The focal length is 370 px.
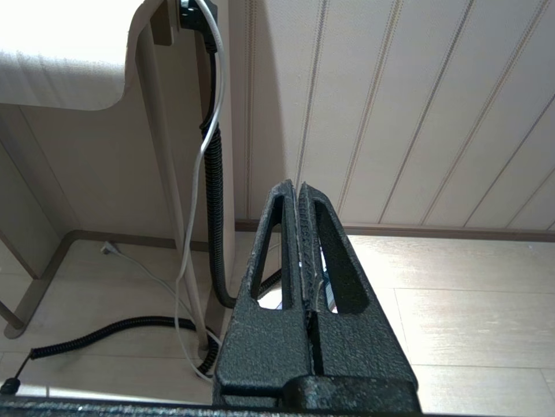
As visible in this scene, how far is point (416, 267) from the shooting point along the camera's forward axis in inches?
40.96

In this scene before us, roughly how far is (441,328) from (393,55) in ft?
2.154

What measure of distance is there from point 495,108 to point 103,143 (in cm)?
83.7

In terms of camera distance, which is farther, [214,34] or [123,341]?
[123,341]

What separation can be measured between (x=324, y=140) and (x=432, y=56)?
27.1cm

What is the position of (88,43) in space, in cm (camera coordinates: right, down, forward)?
(-13.2, -11.5, 25.7)

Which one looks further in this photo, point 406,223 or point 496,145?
point 406,223

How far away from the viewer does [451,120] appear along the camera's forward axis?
826 mm

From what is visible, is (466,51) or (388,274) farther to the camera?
(388,274)

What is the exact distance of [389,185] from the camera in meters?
0.975

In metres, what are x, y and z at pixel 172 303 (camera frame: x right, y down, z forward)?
(-0.259, 0.235, 0.919)

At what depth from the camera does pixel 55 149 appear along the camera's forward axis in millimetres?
795

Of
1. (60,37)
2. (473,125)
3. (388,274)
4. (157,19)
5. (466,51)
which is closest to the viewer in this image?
(60,37)

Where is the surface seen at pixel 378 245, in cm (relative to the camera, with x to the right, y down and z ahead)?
(28.9, 10.6, 107.4)

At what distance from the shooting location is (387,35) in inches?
26.89

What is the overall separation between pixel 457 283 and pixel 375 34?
2.268ft

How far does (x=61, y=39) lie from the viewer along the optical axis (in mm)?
258

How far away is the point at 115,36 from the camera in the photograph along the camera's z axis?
10.13 inches

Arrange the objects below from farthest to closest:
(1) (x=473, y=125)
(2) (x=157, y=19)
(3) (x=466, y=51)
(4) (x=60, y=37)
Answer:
(1) (x=473, y=125), (3) (x=466, y=51), (2) (x=157, y=19), (4) (x=60, y=37)

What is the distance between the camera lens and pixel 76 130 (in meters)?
0.758

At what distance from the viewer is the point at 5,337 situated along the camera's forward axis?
82.4 centimetres

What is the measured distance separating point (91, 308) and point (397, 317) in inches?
29.77

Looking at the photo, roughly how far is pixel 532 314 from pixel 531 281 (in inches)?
4.00
